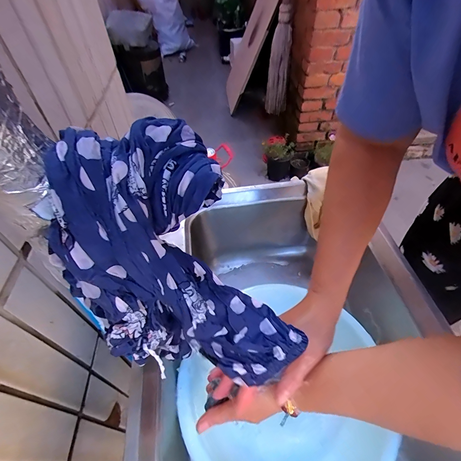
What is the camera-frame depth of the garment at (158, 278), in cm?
22.0
